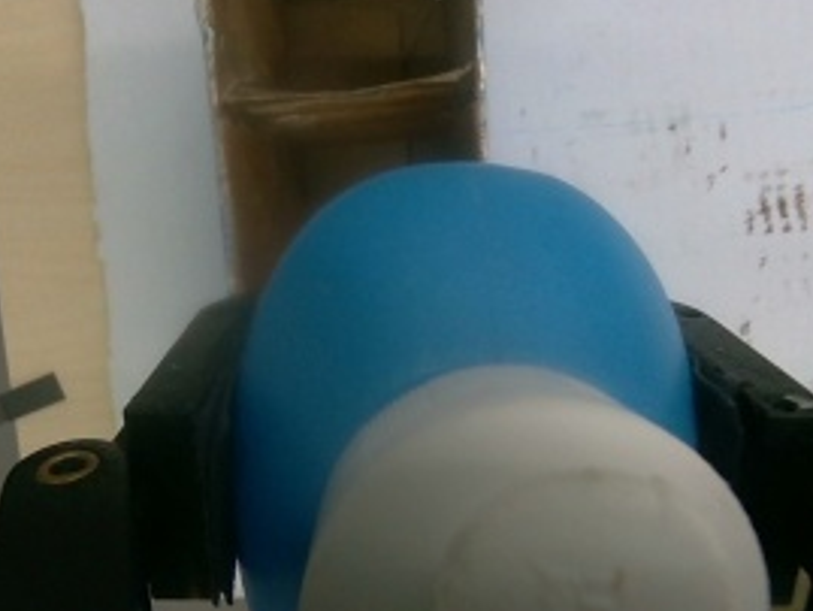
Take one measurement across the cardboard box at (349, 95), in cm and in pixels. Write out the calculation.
Actual span ≈ 10.3 cm
Endpoints: (217, 111), (478, 80)
Span in the image = √((478 - 217)² + (111 - 80)²) = 263 px
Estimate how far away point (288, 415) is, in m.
0.077
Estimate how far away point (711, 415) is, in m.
0.083
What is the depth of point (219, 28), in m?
0.263
